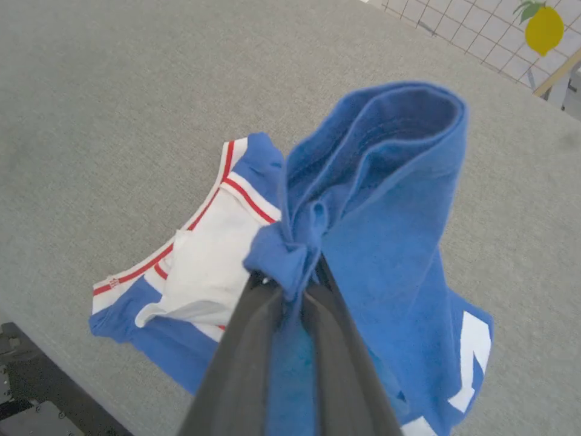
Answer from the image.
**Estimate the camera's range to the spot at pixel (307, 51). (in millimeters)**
It's about 319 mm away.

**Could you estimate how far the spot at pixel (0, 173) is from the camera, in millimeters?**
It's 251 mm away.

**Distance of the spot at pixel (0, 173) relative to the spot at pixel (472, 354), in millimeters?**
I get 412 mm.

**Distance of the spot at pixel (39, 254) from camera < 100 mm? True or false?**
False

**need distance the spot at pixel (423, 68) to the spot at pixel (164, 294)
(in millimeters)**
Roughly 344 mm in a straight line.

